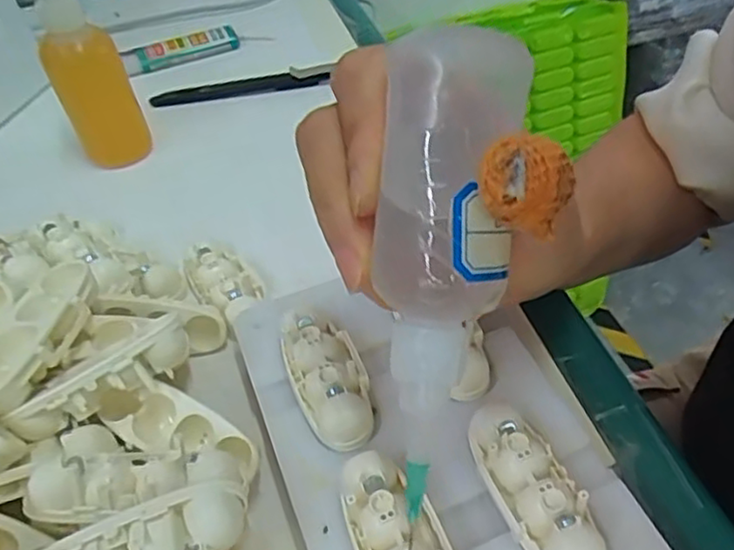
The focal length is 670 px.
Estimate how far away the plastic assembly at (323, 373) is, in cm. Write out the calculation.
Opposite edges: (306, 311), (354, 450)
Actual size ≈ 5.3 cm
Size in pixels = √((354 − 306)² + (450 − 311)²) = 147 px
Depth = focal length × actual size ÷ size in pixels = 670 × 5.3 ÷ 147 = 24.2 cm
